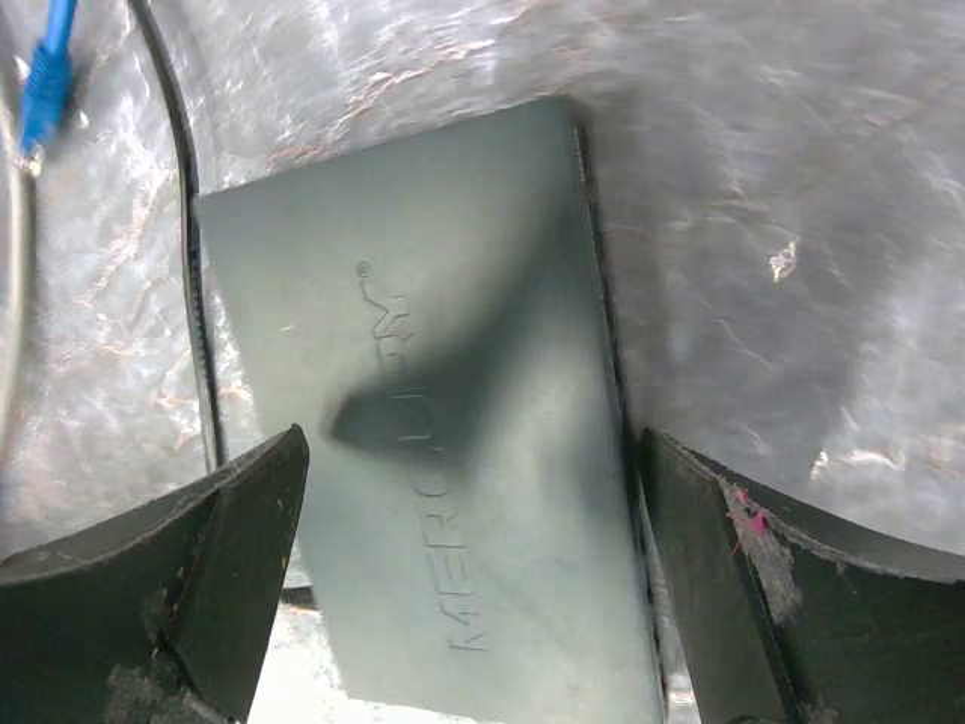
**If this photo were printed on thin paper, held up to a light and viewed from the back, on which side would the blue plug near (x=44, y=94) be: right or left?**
right

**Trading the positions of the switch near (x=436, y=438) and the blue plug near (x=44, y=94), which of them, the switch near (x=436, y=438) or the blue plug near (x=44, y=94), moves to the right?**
the blue plug

